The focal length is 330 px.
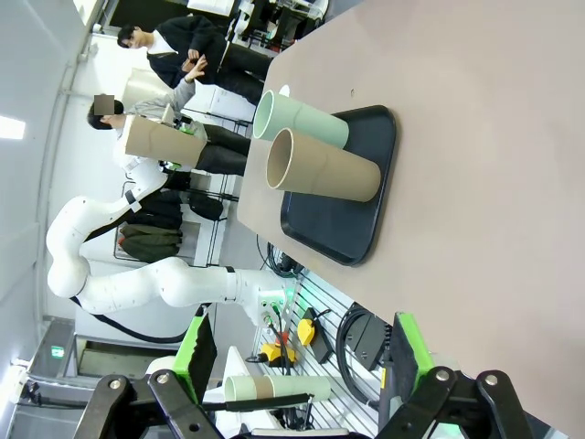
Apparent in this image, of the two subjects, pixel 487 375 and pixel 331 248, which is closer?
pixel 487 375

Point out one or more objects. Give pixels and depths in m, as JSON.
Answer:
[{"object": "tray", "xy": [352, 220], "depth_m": 0.545}]

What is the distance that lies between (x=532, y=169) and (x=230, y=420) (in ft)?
4.140

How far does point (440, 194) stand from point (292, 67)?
0.686 m

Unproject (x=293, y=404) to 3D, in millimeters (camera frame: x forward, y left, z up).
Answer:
(676, 0, -388)

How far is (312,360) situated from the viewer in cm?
85.3

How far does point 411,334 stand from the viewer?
11.2cm

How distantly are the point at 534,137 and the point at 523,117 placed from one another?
28 mm

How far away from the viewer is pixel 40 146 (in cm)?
287.1

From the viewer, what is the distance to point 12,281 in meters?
2.605

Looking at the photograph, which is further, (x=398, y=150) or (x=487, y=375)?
(x=398, y=150)

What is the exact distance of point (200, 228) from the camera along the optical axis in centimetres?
438.5

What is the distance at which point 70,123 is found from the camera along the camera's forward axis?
3330 mm

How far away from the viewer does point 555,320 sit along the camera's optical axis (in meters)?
0.231

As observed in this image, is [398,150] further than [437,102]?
Yes

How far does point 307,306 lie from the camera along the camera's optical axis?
91.9 centimetres

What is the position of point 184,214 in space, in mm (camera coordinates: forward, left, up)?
(4273, 1465, 225)

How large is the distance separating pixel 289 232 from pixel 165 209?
11.676 feet
